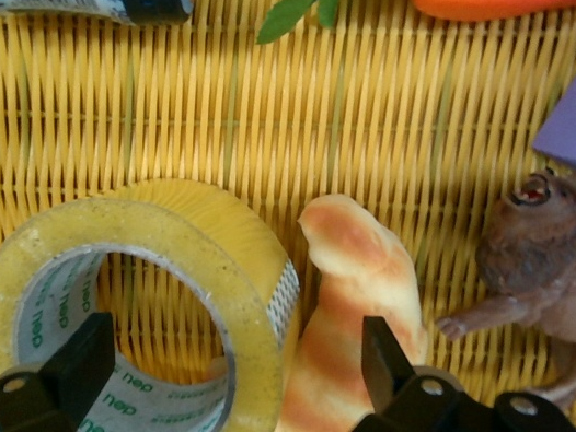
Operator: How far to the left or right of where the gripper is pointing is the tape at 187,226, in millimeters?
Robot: Left 14 mm
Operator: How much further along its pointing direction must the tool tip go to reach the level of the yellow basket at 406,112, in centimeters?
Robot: 2.4 cm
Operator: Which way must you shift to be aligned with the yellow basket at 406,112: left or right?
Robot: Right
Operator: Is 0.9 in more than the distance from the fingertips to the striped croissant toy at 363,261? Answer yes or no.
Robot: No
